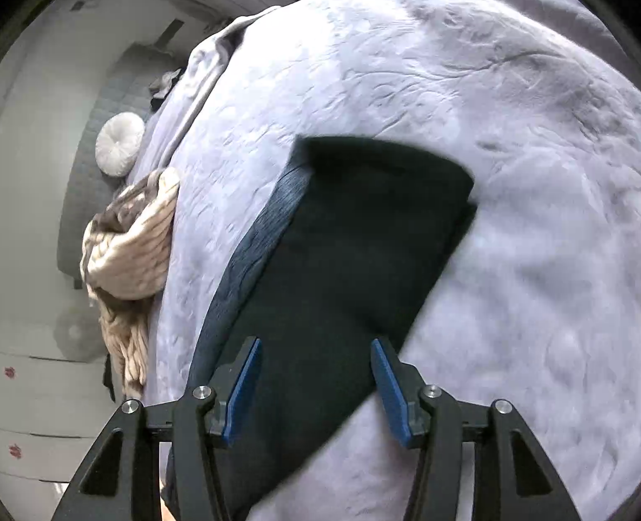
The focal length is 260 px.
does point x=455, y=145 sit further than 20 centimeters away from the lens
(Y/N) N
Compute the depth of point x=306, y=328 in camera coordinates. 15.4 centimeters
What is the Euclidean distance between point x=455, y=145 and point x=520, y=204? 5.3 centimeters
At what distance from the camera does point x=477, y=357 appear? 9.5 centimeters
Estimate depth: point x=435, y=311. 11.5 centimeters
